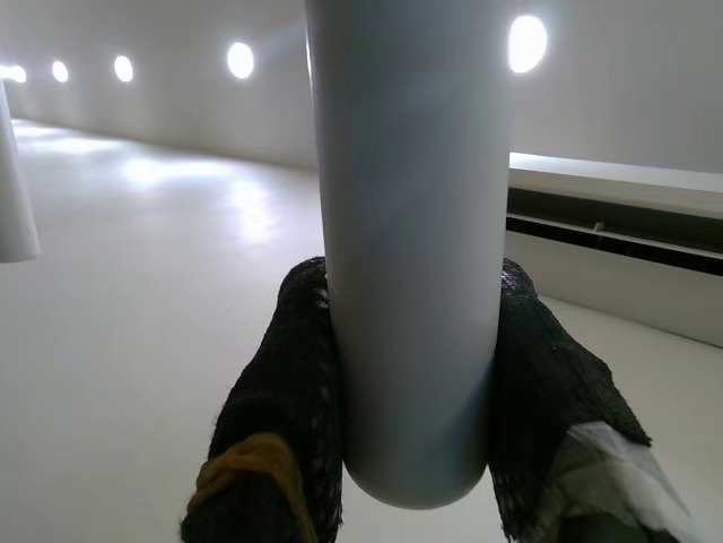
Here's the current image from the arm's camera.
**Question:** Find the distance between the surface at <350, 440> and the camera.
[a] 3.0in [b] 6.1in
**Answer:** a

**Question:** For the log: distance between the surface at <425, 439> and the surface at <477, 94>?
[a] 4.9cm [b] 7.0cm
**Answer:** a

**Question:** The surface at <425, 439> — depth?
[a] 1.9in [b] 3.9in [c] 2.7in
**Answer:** c

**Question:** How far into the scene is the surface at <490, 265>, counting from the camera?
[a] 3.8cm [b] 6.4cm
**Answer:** b

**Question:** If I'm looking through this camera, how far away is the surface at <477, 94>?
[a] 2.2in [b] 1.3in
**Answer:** a

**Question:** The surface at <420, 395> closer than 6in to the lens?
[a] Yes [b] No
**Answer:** a

